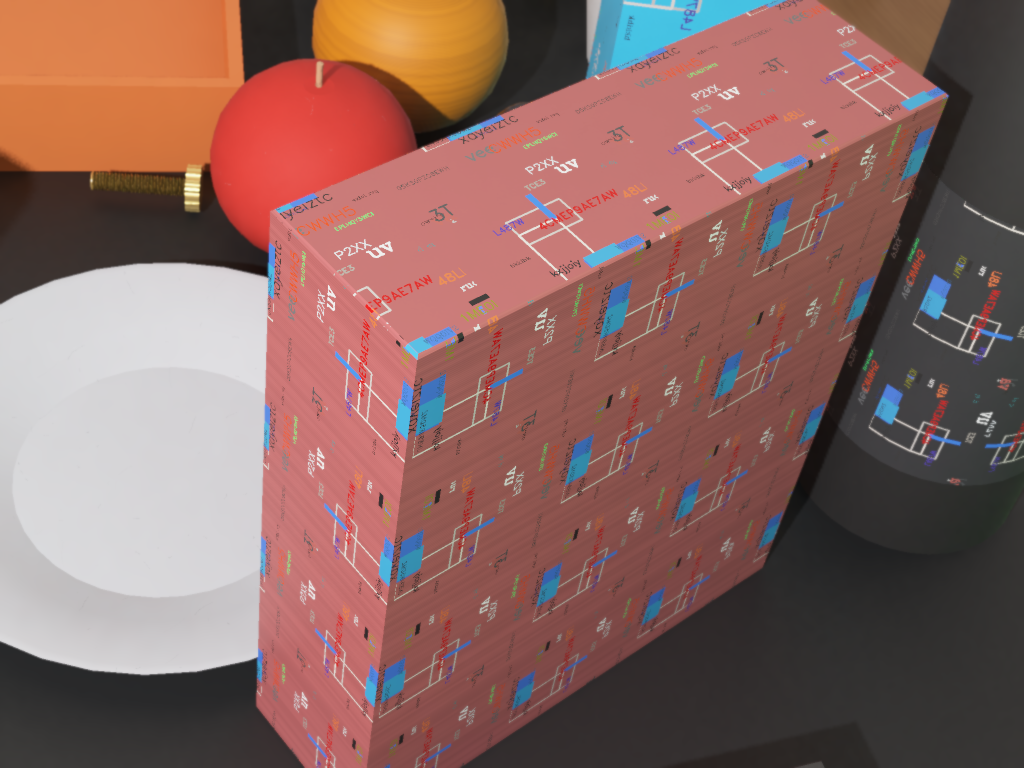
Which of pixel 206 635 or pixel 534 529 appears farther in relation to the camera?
pixel 206 635

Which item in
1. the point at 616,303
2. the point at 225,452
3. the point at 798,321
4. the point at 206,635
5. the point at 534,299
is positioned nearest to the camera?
the point at 534,299

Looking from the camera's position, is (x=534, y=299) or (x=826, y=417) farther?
(x=826, y=417)

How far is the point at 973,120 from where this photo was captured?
0.491 metres

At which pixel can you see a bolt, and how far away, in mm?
(155, 185), 678 mm

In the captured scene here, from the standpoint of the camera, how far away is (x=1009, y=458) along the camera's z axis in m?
0.577

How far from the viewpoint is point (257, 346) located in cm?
62.6

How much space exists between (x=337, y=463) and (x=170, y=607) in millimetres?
164

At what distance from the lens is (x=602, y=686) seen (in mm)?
556

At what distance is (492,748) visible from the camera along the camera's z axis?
535 mm

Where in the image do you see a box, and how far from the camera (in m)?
(562, 377), 0.403 m

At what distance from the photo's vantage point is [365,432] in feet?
1.276

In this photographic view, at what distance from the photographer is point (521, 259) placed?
14.92 inches

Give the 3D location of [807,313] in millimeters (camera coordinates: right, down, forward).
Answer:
(84, -20, 476)

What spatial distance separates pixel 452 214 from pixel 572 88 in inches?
2.35

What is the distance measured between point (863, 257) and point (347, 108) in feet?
0.760

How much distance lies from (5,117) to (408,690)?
330 millimetres

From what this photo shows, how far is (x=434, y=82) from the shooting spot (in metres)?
0.690

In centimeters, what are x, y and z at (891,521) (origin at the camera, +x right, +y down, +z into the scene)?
(13.6, 4.9, 60.2)
